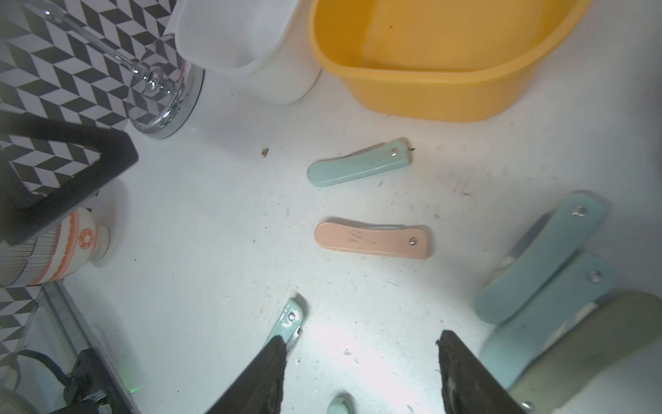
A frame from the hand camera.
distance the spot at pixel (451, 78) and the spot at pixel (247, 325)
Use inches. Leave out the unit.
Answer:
9.9
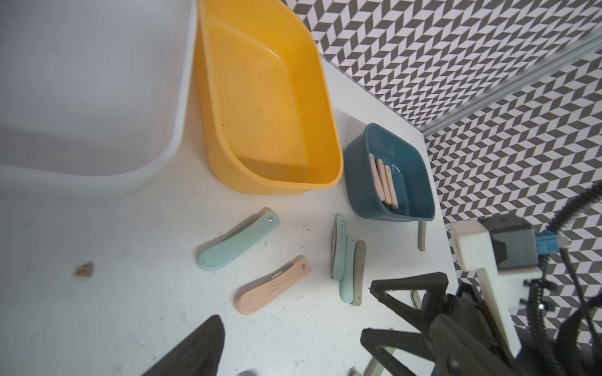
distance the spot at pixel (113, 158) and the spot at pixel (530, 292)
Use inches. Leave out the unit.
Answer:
14.1
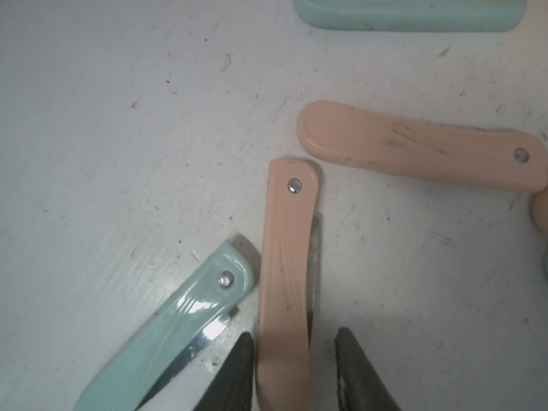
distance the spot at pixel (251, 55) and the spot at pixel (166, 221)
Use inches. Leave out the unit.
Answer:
3.4
